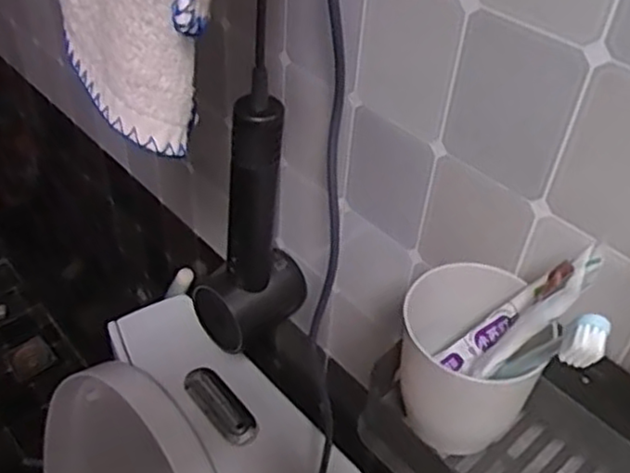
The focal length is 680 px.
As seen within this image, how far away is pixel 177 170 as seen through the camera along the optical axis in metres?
0.801

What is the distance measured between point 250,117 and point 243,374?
38.7cm

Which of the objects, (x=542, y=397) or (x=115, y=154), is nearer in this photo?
(x=542, y=397)

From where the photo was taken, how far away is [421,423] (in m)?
0.429

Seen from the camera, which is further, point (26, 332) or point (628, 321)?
point (26, 332)

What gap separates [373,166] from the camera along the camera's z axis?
52.2 cm

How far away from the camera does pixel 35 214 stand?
5.899 feet

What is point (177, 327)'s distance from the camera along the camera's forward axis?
2.810ft

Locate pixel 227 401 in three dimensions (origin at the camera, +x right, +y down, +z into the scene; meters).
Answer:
(-0.101, 0.187, 0.778)

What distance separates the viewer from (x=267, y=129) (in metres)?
0.513

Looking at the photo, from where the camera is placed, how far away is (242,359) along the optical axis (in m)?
0.813

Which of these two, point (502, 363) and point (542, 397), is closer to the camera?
point (502, 363)

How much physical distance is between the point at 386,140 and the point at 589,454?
24.1 cm

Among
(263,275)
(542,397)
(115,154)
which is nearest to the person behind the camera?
(542,397)

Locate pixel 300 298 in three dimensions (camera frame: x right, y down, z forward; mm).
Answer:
(-16, 60, 676)

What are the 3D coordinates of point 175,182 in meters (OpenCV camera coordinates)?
(-0.171, -0.066, 0.819)

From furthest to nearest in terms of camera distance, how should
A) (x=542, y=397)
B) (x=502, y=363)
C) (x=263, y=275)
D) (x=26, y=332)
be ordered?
(x=26, y=332) > (x=263, y=275) > (x=542, y=397) > (x=502, y=363)

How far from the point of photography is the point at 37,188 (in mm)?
1717

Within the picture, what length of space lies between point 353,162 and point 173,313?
429 millimetres

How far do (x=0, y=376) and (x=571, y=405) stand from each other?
1.639m

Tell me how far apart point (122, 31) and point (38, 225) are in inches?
67.47

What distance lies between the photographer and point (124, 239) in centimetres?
106.2

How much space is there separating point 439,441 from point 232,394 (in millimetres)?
412
